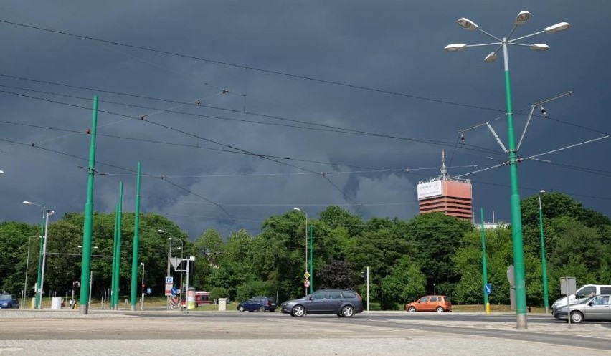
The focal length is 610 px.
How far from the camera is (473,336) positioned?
17.9m

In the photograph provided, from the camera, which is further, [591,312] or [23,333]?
[591,312]

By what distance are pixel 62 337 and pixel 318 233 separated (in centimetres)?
6080

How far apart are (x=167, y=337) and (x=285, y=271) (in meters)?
57.7

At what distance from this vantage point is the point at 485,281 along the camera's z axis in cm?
5575

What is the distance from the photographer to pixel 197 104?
25.4m

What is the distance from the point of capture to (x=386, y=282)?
2911 inches

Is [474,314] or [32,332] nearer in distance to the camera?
[32,332]

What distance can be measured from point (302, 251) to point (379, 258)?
10387 millimetres

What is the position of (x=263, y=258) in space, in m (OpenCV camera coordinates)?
(-4.96, 9.58, 72.38)

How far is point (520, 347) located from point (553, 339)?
4.64 metres

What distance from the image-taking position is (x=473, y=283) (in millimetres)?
69250

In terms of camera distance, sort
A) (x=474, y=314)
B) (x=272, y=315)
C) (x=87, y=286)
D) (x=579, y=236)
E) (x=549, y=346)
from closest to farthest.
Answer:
(x=549, y=346) → (x=87, y=286) → (x=272, y=315) → (x=474, y=314) → (x=579, y=236)

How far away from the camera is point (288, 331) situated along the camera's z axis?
62.2 feet

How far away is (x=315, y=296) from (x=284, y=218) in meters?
41.3

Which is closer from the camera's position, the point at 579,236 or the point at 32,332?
the point at 32,332

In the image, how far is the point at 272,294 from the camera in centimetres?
7269

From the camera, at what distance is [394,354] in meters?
11.6

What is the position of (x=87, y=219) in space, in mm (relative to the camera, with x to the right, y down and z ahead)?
(-10299, 1968, 28969)

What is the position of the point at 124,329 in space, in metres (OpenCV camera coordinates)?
(-5.38, 4.51, 18.17)

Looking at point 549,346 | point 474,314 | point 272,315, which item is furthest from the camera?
point 474,314

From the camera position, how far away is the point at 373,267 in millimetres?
76562

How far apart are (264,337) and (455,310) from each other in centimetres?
5091
